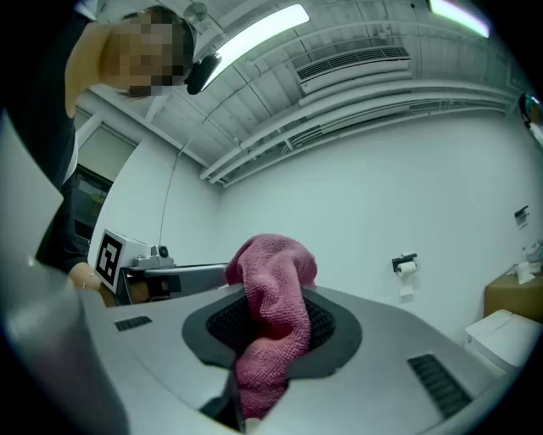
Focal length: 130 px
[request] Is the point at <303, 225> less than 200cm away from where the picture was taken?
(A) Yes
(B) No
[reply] A
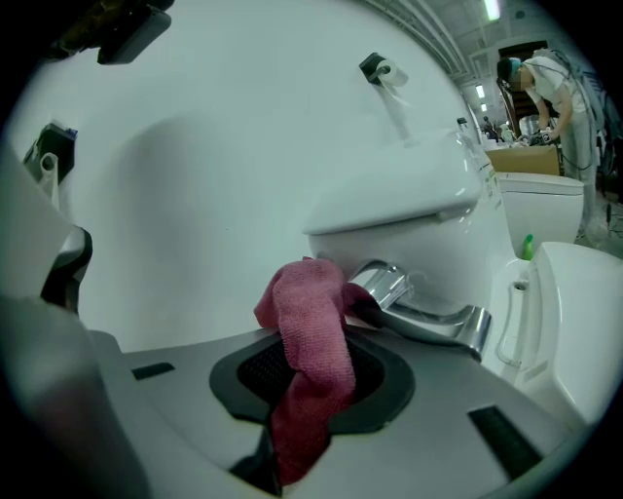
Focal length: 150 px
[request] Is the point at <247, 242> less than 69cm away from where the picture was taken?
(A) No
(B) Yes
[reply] B
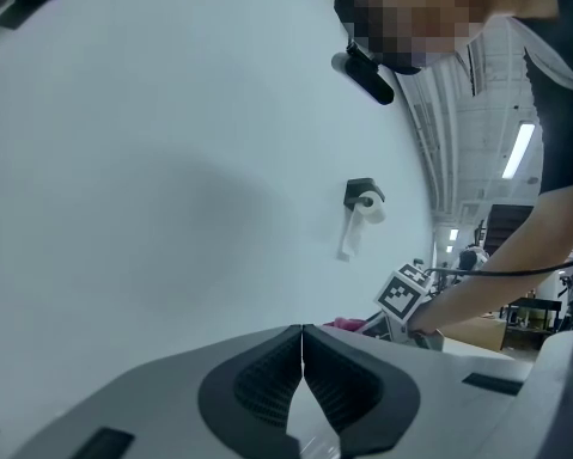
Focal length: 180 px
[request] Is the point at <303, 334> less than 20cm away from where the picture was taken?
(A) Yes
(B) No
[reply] A
